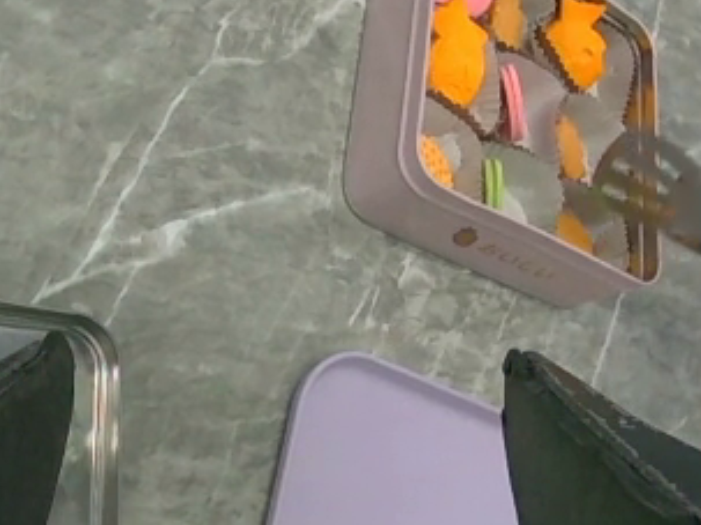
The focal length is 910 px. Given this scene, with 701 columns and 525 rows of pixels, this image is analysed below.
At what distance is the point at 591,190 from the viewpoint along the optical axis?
1.685ft

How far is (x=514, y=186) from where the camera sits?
506 millimetres

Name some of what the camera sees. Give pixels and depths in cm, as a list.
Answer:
- square tin (375,116): 45.9 cm

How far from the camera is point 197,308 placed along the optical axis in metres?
0.395

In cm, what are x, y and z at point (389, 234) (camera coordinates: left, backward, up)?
(-2.0, -47.3, 1.4)

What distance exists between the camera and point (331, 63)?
48.1 cm

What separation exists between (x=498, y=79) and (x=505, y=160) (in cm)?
4.7

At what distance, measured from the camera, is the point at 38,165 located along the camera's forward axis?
368mm

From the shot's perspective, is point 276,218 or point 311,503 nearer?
point 311,503

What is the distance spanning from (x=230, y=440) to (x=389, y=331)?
107 millimetres

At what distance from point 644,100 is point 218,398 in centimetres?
34.0

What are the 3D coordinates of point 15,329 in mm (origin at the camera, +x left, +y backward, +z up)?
(128, -342, -26)

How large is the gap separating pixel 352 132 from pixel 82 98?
14.4 centimetres

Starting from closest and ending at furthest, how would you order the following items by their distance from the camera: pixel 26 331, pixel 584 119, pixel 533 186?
1. pixel 26 331
2. pixel 533 186
3. pixel 584 119

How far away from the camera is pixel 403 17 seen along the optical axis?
472 mm

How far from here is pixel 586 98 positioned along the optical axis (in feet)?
1.836

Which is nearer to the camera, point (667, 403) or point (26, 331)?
point (26, 331)

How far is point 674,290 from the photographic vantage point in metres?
0.615
